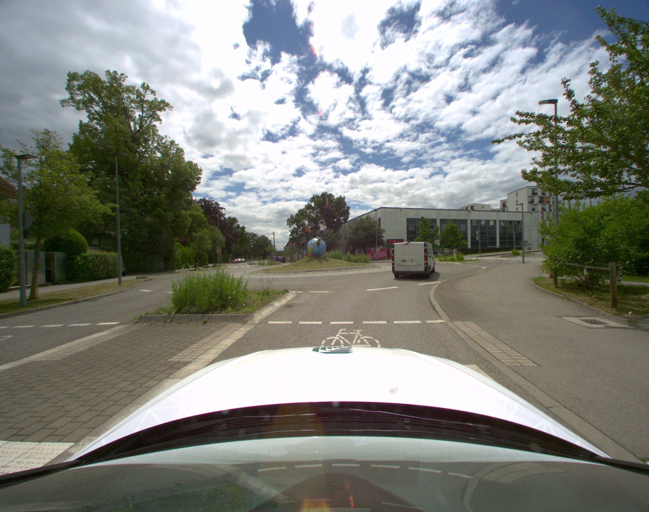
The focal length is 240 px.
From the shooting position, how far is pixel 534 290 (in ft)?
24.5

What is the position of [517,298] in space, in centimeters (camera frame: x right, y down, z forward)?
(513, 118, 659)

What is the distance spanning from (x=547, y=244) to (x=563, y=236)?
1351mm

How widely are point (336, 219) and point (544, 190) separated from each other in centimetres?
5386

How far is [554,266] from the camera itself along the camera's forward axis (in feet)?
25.0

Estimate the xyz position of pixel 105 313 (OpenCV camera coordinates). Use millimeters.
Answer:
(-6527, 1689, 7072)

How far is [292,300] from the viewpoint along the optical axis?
796 cm

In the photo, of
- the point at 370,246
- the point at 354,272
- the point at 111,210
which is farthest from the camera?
the point at 370,246

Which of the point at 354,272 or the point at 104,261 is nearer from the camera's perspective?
the point at 354,272

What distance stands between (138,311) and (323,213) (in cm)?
5047

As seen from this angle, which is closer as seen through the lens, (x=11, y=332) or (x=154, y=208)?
(x=11, y=332)

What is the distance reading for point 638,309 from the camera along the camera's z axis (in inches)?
205

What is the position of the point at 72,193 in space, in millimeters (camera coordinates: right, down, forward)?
(-10009, -2337, 9465)

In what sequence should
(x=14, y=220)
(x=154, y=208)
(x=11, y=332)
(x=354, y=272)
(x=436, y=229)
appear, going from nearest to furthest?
(x=11, y=332) < (x=14, y=220) < (x=354, y=272) < (x=154, y=208) < (x=436, y=229)

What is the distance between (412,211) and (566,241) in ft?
145

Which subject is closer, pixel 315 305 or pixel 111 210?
pixel 315 305

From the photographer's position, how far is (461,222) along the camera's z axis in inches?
2084

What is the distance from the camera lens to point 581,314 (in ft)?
16.9

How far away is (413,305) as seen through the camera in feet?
22.2

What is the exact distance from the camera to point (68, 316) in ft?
22.9

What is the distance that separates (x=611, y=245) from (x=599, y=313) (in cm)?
336

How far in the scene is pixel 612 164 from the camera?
19.4 ft

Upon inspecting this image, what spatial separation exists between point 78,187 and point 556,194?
17360 millimetres
